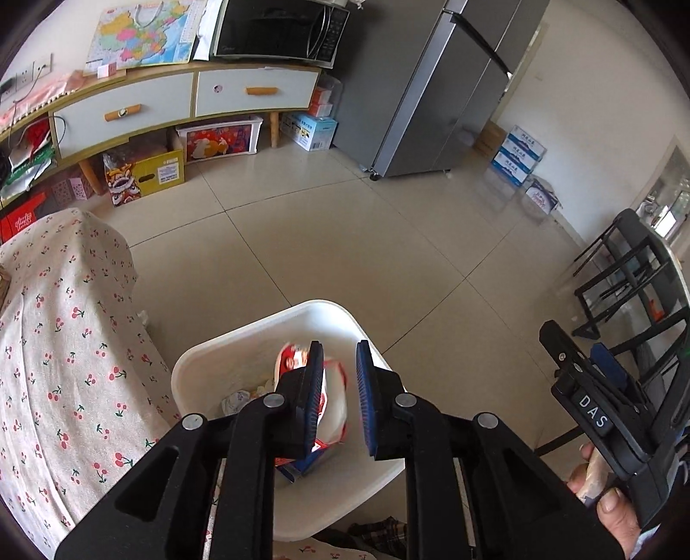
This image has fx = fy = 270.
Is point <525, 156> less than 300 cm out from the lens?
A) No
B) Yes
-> B
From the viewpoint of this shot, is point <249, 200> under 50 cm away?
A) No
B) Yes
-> A
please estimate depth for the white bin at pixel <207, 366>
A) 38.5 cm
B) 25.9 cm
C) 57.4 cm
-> B
